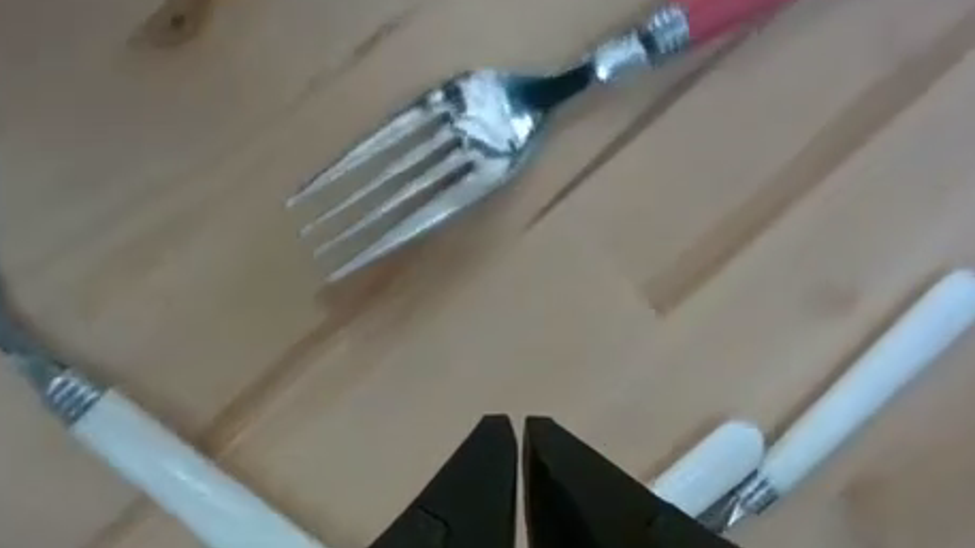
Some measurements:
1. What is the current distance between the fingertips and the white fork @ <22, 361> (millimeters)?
112 mm
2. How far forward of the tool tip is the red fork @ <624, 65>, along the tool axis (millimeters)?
74 mm
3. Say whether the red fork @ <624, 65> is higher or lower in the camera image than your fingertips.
higher
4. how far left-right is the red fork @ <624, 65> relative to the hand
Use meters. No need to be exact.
right 0.03 m
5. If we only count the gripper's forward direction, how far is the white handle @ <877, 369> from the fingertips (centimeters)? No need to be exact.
8 cm
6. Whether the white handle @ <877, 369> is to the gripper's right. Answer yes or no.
yes
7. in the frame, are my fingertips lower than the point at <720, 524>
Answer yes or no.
no
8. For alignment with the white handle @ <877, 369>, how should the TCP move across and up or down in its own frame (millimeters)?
right 111 mm / down 24 mm
